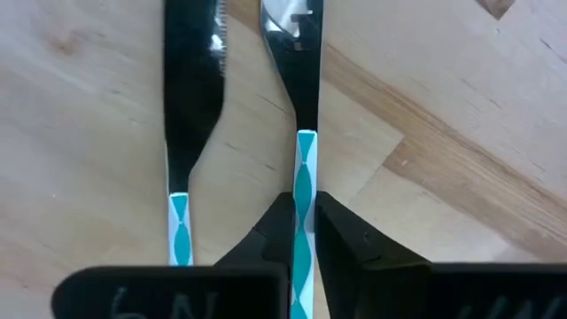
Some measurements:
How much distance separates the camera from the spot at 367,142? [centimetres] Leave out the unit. 8.8
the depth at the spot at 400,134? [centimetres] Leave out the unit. 8.8
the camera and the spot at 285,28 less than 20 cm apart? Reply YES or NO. YES
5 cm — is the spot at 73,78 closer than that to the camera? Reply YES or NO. NO
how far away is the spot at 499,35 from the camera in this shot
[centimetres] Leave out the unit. 7.9
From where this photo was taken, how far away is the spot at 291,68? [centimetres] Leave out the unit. 7.7
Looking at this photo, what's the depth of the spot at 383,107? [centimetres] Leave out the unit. 8.4
